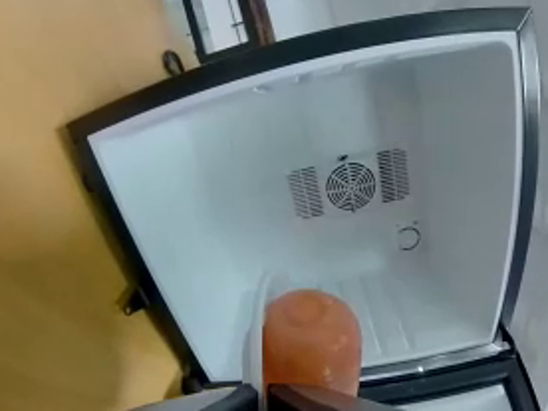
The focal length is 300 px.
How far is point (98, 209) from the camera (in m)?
0.326
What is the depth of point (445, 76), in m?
0.291
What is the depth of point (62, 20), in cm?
28.7
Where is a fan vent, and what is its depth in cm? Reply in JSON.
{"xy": [352, 185], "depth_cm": 46.8}
